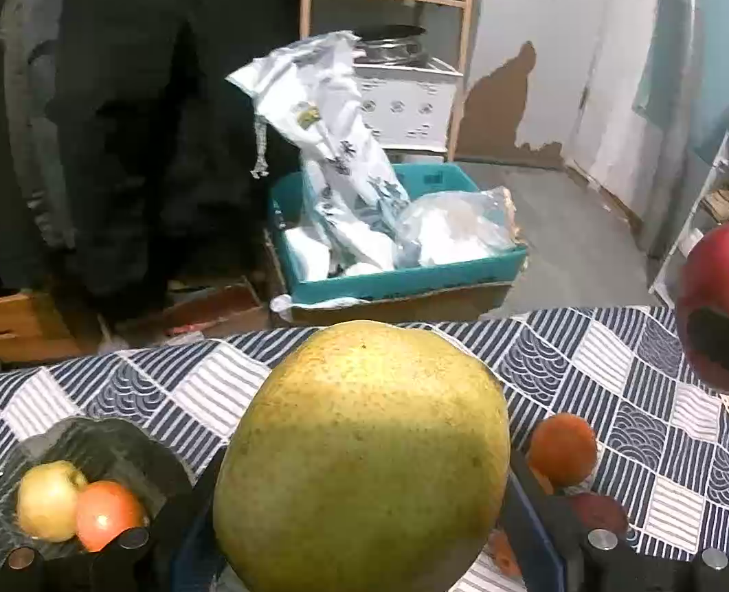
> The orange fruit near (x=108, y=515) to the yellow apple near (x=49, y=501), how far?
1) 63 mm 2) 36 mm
1)
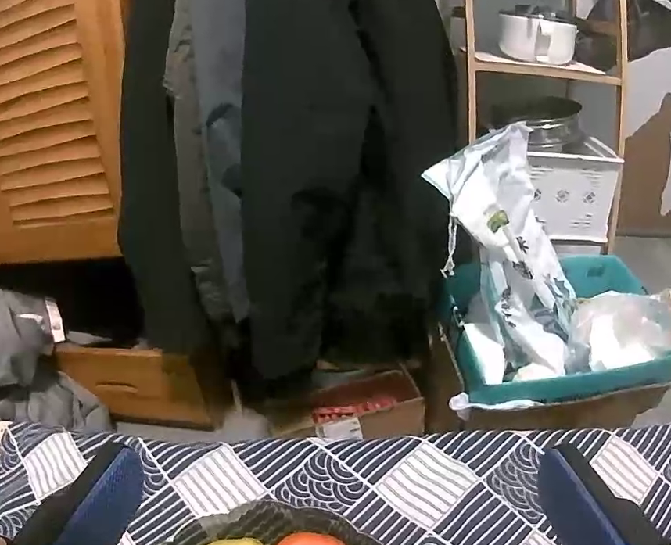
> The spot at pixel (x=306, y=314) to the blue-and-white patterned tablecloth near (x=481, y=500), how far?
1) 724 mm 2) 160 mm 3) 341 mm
3)
